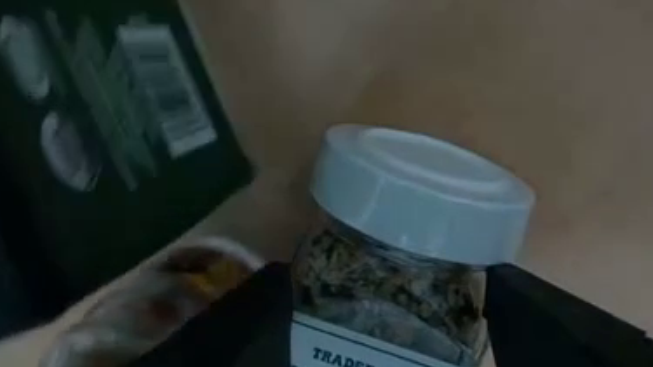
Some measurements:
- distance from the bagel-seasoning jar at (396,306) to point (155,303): 5.3 cm.
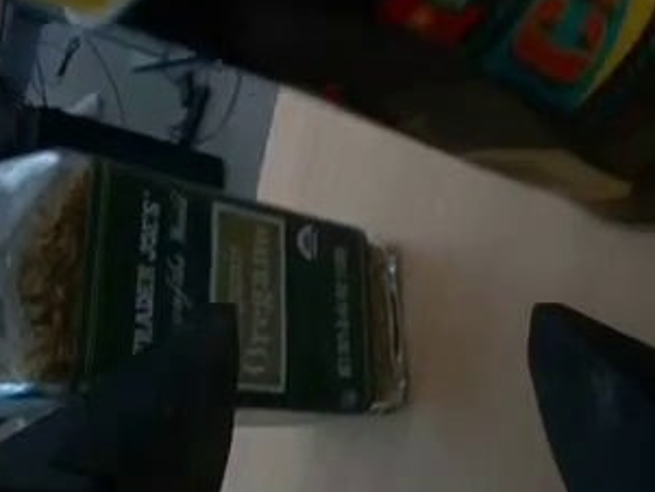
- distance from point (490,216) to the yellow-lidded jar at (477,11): 8.4 cm.
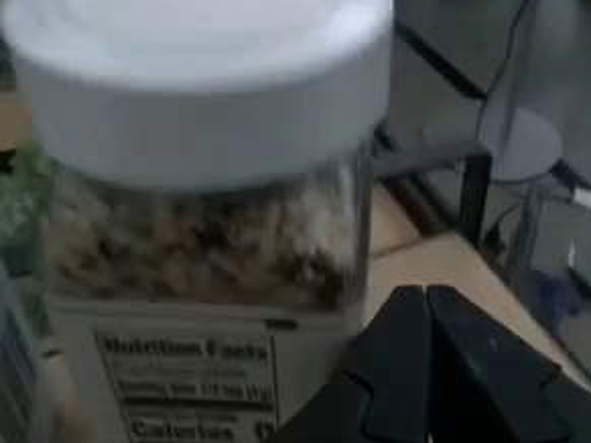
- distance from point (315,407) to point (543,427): 2.2 cm.
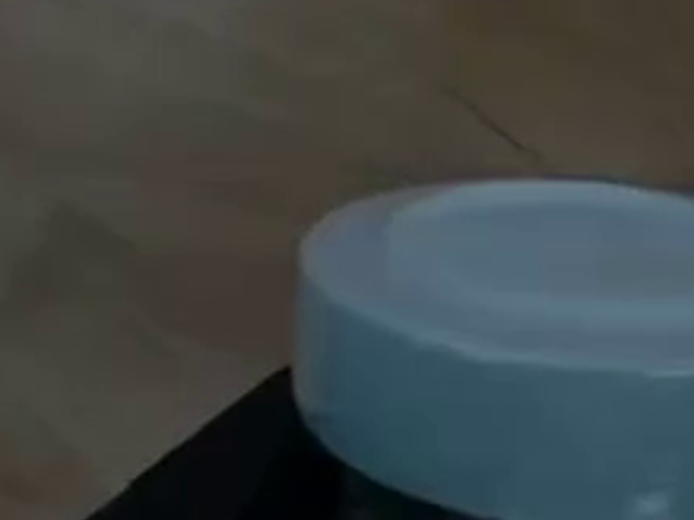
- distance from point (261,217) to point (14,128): 2.8 cm.
